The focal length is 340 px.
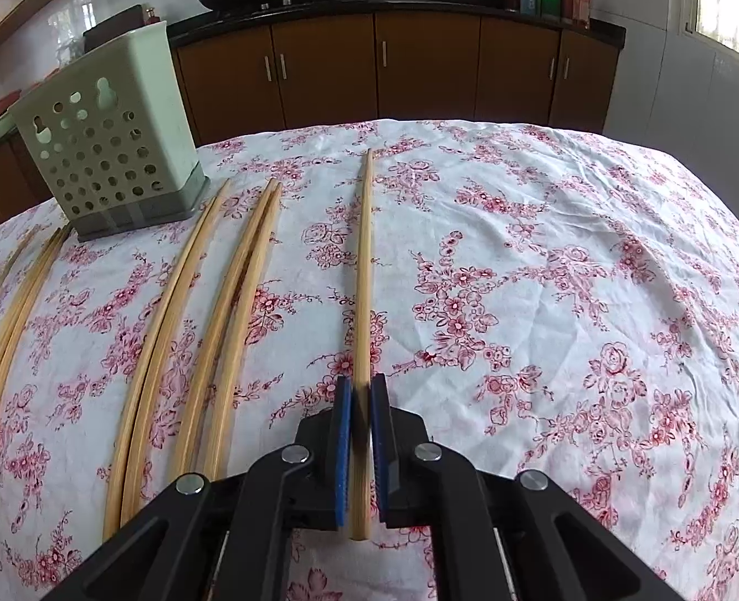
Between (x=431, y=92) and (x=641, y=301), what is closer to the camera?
(x=641, y=301)

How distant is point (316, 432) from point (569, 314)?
0.437 ft

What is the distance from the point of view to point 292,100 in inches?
45.14

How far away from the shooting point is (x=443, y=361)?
0.454ft

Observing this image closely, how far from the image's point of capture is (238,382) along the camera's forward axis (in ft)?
0.440

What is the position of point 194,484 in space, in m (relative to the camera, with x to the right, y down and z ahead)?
(-0.040, 0.042, 0.063)

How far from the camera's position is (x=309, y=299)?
16.4 cm

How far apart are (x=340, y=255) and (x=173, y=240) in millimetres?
119

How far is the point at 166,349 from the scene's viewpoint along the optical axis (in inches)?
5.61

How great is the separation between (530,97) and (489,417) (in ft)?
5.117

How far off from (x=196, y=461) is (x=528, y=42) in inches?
62.76

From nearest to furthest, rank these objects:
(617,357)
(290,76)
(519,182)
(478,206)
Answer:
(617,357) → (478,206) → (519,182) → (290,76)

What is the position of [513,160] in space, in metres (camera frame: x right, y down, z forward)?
(0.127, -0.122, 0.263)

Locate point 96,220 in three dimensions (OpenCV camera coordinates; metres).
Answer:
(-0.219, -0.064, 0.205)

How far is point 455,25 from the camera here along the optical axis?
0.953 m

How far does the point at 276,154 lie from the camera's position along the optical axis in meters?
0.274

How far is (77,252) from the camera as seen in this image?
0.206m

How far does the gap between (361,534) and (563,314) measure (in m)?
0.134

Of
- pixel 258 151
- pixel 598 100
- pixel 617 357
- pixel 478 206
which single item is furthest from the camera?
pixel 598 100

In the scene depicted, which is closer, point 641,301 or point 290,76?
point 641,301

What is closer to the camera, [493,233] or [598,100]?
[493,233]

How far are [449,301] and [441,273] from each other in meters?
0.020

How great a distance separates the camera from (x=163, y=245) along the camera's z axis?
0.656 feet
